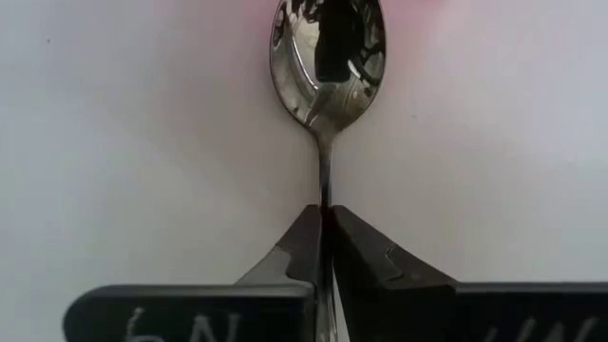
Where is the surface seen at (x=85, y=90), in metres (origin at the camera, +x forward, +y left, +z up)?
(0.111, 0.079, 0.028)

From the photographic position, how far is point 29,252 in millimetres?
111

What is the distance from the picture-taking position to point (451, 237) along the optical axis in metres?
0.109

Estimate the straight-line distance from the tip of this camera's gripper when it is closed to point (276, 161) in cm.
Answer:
2.8

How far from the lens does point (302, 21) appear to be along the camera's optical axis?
10.0cm

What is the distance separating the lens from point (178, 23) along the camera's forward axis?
0.111m

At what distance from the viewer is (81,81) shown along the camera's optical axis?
4.37 inches

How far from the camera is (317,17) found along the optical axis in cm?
10.0

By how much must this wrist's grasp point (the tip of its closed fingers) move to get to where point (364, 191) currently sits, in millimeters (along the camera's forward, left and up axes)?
(0, -11, 10)

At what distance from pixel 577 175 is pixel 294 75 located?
0.106 meters

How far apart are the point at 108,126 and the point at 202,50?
4.4 cm

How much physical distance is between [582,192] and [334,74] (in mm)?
97

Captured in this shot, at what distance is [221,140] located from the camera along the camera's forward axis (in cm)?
11.0

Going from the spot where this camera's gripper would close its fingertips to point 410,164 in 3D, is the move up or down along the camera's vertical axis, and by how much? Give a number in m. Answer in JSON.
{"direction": "up", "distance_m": 0.019}

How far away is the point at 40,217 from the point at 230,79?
8.5cm

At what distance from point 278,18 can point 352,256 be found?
77 millimetres

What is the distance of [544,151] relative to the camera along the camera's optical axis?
0.109 m

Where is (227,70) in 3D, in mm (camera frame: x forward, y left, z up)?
(110, 27, 34)

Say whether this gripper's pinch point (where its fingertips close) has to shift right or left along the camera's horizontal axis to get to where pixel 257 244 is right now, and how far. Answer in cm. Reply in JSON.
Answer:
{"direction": "left", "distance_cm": 2.6}

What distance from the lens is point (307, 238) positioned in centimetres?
7.8

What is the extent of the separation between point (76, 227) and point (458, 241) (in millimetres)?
137

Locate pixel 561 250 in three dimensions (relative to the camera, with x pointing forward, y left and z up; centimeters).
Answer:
(10.8, -9.2, -3.0)
